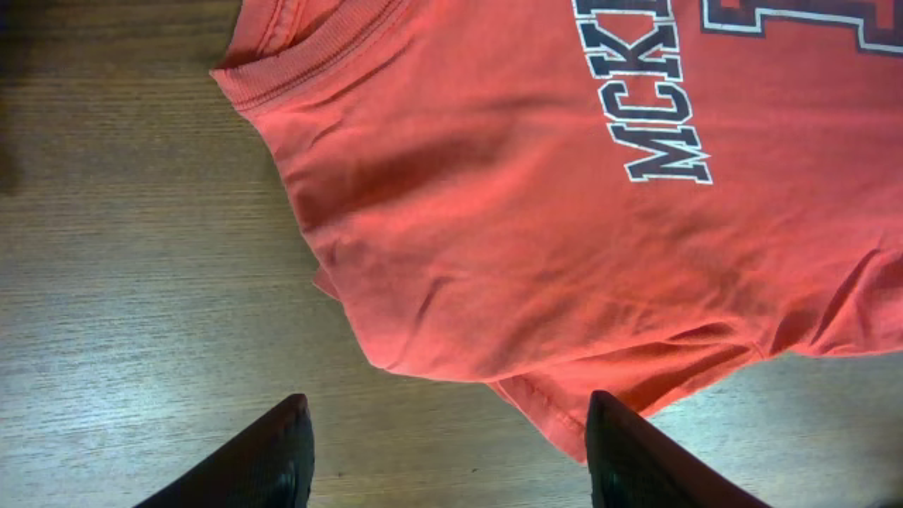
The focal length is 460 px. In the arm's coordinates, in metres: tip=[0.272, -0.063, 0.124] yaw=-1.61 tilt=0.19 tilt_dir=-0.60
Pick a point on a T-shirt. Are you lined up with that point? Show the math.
T-shirt: pixel (590, 174)
Going straight down, the gripper lands at: (423, 244)
Gap right in the image ~ 0.081 m
Gap up in the image ~ 0.034 m
Image right, in the arm's axes = (cos(yaw), sin(yaw)) = (cos(-1.61), sin(-1.61)) = (-0.039, -0.999)
Image up, in the arm's axes = (-sin(yaw), cos(yaw)) = (0.999, -0.039)
Move = gap right * image right + gap up * image up = 0.081 * (-0.039, -0.999) + 0.034 * (0.999, -0.039) = (0.031, -0.082) m
New position = tip + move = (0.272, -0.063) + (0.031, -0.082) = (0.303, -0.145) m
Distance to move = sqrt(0.031**2 + (-0.082)**2) = 0.088 m
Lined up (within 0.02 m)? 0.088 >= 0.02, so no
